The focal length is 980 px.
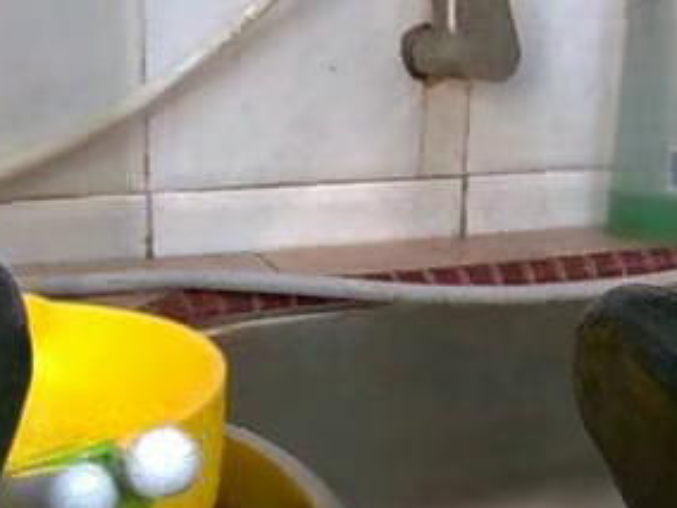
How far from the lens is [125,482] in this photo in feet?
0.442

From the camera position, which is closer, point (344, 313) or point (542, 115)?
point (344, 313)

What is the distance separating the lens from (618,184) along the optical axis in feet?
1.928

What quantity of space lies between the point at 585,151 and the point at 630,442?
538mm

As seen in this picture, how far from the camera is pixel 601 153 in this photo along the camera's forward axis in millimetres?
619

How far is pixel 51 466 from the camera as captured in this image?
14.0 cm

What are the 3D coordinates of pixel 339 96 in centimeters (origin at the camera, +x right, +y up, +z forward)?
(0.0, 8.7, 54.4)

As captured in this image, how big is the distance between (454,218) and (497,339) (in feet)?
0.352

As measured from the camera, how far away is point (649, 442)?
0.093 m

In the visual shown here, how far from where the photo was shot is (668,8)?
0.552 meters

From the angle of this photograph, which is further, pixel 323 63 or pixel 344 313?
pixel 323 63

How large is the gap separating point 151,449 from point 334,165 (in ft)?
1.392

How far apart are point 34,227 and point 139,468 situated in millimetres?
380

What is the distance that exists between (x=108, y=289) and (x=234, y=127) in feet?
0.415

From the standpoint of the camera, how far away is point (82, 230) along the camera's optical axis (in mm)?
499

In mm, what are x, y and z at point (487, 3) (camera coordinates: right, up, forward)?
(73, 124, 492)

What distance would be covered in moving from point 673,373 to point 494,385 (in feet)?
1.391

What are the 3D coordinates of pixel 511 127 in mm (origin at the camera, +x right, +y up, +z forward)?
(102, 75, 591)

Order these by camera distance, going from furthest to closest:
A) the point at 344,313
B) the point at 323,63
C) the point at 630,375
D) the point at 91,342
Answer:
1. the point at 323,63
2. the point at 344,313
3. the point at 91,342
4. the point at 630,375

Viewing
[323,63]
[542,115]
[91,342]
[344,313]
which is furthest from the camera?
[542,115]

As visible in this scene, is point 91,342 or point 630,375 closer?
point 630,375

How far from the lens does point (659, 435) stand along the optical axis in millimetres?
92

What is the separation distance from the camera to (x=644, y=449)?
94 mm
